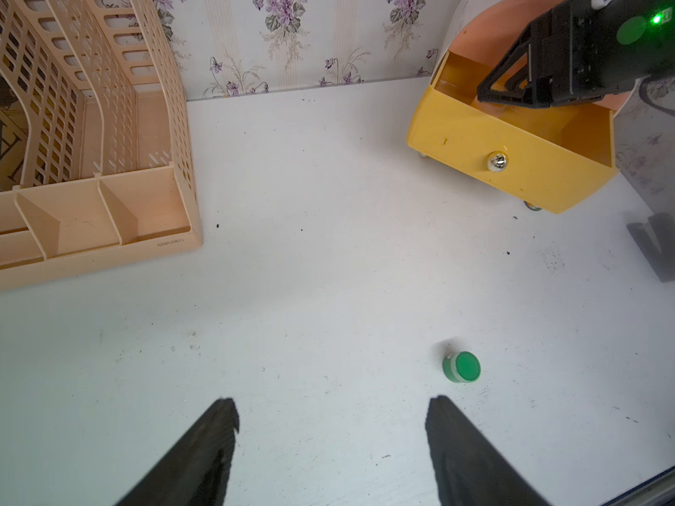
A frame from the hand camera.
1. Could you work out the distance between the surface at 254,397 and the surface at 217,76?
The direct distance between the surface at 254,397 and the surface at 217,76 works out to 50.0 centimeters.
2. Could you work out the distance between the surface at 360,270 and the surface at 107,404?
The direct distance between the surface at 360,270 and the surface at 107,404 works out to 33.7 centimeters.
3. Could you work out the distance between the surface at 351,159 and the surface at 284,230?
The direct distance between the surface at 351,159 and the surface at 284,230 works out to 17.6 centimeters.
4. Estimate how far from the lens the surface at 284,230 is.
Measured from the camera, the surface at 284,230 is 43.0 centimeters away.
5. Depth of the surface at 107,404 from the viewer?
The camera depth at the surface at 107,404 is 31.8 centimeters.
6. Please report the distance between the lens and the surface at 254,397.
Relative to the camera, the surface at 254,397 sits at a depth of 33.8 centimeters.
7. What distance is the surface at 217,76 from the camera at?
The surface at 217,76 appears at a camera distance of 50.3 centimeters.
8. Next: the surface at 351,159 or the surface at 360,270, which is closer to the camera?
Of the surface at 351,159 and the surface at 360,270, the camera is closer to the surface at 360,270.
